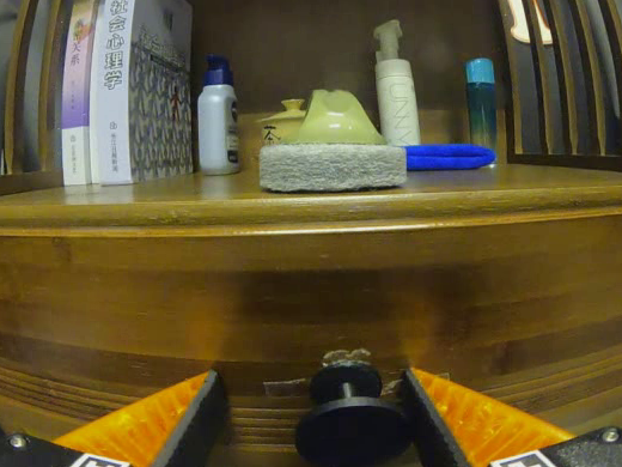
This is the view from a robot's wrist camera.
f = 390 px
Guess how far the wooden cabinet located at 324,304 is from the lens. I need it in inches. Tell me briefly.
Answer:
The distance from the camera to the wooden cabinet located at 324,304 is 6 inches.
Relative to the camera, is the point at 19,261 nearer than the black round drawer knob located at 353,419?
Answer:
no
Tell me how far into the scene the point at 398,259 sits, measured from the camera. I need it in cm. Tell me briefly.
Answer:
The camera is separated from the point at 398,259 by 14 centimetres.
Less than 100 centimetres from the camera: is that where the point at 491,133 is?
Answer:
yes
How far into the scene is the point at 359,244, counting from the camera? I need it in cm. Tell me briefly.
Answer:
The range from the camera to the point at 359,244 is 14 centimetres.
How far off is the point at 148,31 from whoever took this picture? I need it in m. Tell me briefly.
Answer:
In camera coordinates, the point at 148,31 has a depth of 0.31 metres.
